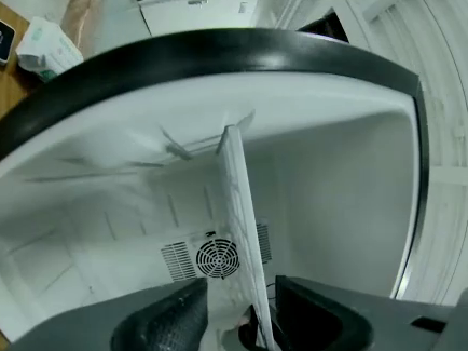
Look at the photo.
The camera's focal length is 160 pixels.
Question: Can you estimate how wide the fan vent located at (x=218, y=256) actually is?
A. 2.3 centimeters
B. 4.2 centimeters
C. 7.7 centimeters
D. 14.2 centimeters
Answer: C. 7.7 centimeters

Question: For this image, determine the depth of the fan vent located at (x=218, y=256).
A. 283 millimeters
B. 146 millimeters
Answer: A. 283 millimeters

